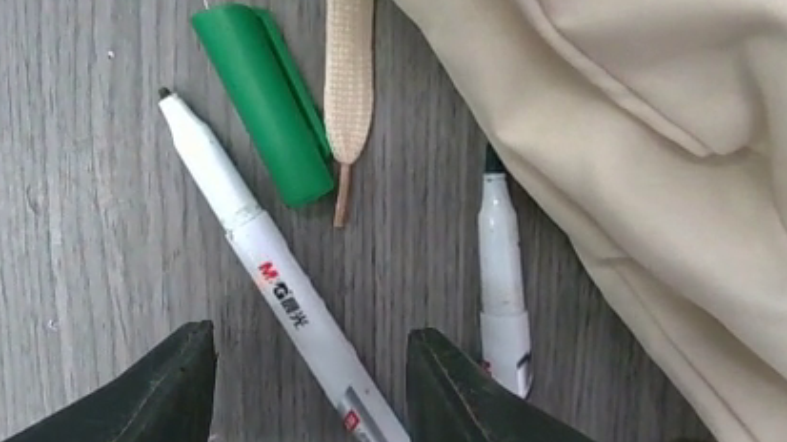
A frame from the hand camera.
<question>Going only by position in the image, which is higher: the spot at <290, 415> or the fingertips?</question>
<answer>the fingertips</answer>
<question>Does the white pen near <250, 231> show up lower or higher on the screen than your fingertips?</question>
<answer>higher</answer>
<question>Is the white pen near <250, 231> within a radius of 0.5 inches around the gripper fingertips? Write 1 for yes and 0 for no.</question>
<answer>0</answer>
